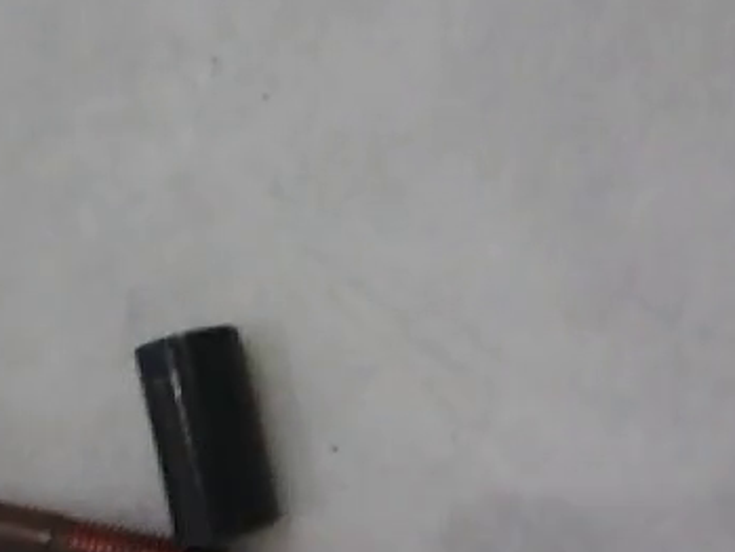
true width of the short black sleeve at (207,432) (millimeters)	17
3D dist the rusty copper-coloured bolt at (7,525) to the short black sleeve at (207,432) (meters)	0.039
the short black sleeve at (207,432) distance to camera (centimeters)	16.3
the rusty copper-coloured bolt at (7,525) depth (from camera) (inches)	6.8
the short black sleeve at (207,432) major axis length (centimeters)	3.4
